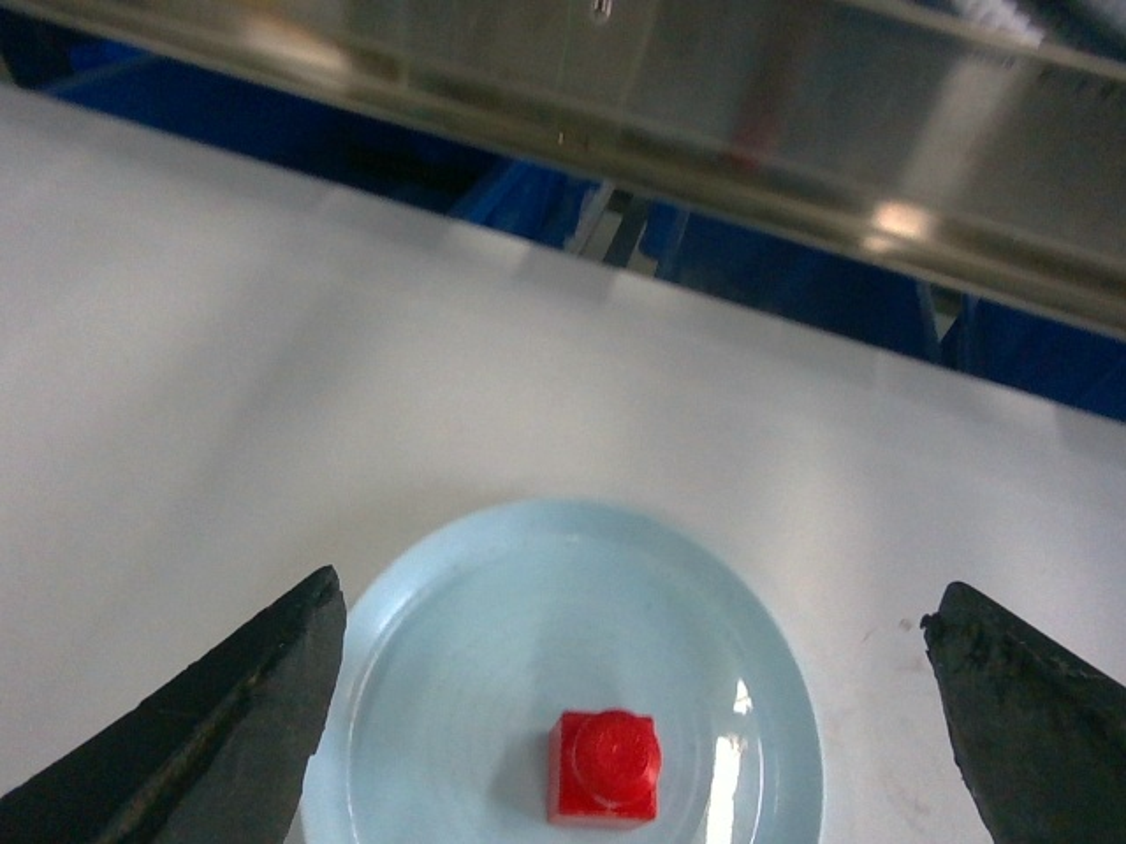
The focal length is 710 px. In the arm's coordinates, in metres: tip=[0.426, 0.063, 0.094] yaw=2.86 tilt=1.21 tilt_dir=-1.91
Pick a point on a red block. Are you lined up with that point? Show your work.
Red block: at (606, 763)
Spot straight below the gripper: (531, 827)
Error right in the image ≈ 0.017 m
Error up in the image ≈ 0.007 m
Image right, in the arm's axes = (cos(yaw), sin(yaw)) = (cos(2.86), sin(2.86)) = (-0.961, 0.278)
Image up, in the arm's axes = (-sin(yaw), cos(yaw)) = (-0.278, -0.961)
Move = error right × image right + error up × image up = 0.017 × (-0.961, 0.278) + 0.007 × (-0.278, -0.961) = (-0.018, -0.002) m
Target = tip + move = (0.426, 0.063) + (-0.018, -0.002) = (0.408, 0.061) m
Length of the move = √((-0.018)² + (-0.002)²) = 0.018 m
Lined up (within 0.02 m)? 0.018 < 0.02, so yes
